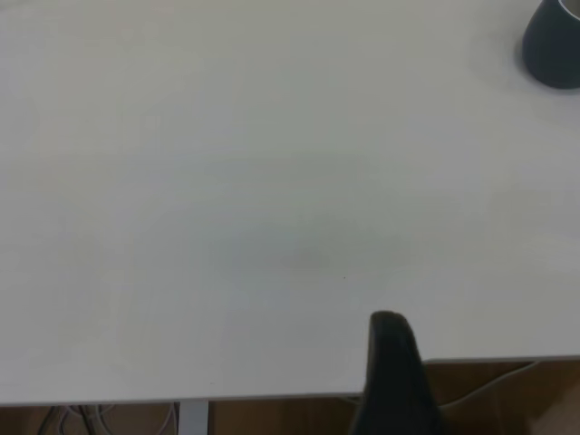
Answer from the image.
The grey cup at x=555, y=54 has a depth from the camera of 53.5 centimeters.
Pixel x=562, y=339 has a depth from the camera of 46.6 centimeters.
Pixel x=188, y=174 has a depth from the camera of 53.8 centimeters.
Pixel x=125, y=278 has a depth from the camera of 49.4 centimeters.
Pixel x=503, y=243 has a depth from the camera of 50.3 centimeters.
